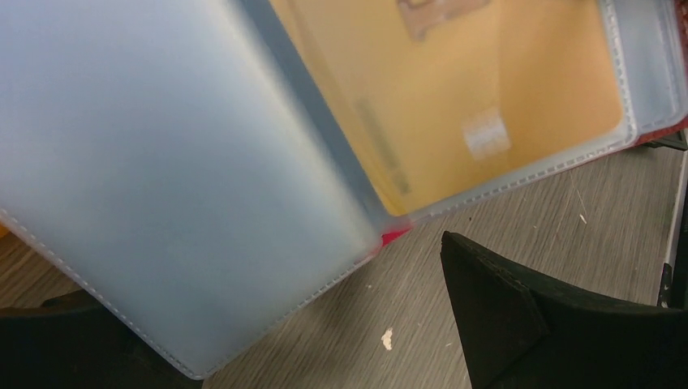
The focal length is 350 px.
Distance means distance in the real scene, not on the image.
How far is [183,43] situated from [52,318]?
0.179ft

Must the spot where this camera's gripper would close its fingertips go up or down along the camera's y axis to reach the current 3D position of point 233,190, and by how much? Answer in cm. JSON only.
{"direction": "up", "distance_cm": 1.9}

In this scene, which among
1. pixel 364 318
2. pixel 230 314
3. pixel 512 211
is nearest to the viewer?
pixel 230 314

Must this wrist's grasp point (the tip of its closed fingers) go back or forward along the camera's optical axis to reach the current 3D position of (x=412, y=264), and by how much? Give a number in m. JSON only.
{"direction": "forward", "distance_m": 0.038}

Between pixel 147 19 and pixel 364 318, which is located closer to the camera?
pixel 147 19

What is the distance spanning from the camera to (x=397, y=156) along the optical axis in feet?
0.25

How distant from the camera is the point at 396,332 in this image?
17.5cm

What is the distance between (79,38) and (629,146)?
0.11 metres

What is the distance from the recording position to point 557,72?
66 mm

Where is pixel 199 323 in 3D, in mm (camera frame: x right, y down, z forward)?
(-34, 30, 81)

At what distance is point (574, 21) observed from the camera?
6.3cm

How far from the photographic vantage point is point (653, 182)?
308mm

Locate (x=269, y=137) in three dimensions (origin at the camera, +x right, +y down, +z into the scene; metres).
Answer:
(-0.016, -0.013, 0.077)

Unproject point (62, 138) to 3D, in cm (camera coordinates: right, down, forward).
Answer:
(-5.6, -1.1, 6.9)

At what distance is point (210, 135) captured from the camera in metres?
0.07

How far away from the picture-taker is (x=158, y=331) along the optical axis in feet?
0.26

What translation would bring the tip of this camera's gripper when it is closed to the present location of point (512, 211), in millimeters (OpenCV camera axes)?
(113, -8, 78)

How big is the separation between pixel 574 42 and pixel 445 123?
27mm

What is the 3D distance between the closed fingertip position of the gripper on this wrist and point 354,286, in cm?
3.5

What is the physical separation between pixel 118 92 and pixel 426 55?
0.202 ft

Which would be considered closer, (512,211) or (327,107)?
(327,107)

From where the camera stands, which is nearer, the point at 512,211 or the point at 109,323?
the point at 109,323

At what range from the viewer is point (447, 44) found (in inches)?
2.60

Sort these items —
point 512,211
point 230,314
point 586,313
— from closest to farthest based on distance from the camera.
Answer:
1. point 586,313
2. point 230,314
3. point 512,211

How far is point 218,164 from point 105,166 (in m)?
0.02

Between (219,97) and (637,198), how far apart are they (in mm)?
351

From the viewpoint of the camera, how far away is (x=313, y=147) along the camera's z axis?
3.14 inches
